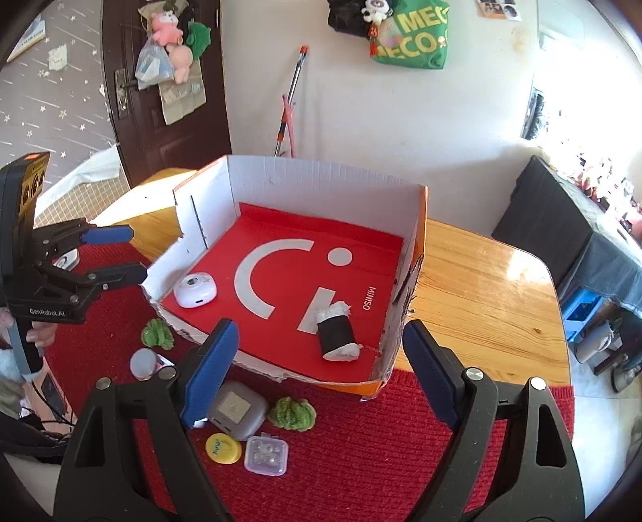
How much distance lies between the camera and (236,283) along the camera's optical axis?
28.6cm

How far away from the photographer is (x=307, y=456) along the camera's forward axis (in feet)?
0.526

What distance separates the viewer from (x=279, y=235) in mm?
339

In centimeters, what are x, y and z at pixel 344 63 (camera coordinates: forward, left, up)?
(77.4, -9.9, 82.1)

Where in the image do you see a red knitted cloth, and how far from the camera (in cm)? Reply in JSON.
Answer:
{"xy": [361, 442], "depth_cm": 16.8}

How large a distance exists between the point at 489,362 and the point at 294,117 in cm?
117.8

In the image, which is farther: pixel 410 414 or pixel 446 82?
pixel 446 82

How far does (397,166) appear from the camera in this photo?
1.064 meters

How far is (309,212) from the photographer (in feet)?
1.052

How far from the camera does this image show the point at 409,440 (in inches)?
6.48

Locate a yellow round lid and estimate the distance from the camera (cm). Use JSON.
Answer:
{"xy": [223, 449], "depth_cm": 15.0}

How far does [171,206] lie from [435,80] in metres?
1.022

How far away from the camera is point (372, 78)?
2.608 ft

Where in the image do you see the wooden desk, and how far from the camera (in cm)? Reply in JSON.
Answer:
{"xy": [482, 289], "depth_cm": 28.0}

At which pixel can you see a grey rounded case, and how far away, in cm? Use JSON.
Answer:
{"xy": [241, 410], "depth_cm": 17.1}

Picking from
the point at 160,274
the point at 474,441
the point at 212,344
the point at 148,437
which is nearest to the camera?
the point at 474,441

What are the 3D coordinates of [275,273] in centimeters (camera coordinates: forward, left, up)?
(29.7, 5.4, -1.4)

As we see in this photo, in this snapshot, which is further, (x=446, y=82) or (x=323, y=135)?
(x=323, y=135)

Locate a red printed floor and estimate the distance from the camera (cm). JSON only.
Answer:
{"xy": [301, 231], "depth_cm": 34.3}

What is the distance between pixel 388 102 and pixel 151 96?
3.471 ft

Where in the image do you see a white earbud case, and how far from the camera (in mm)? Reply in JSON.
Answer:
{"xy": [196, 290], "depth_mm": 251}

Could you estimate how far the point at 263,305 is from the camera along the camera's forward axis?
266 millimetres

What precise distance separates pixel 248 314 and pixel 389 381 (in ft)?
0.530
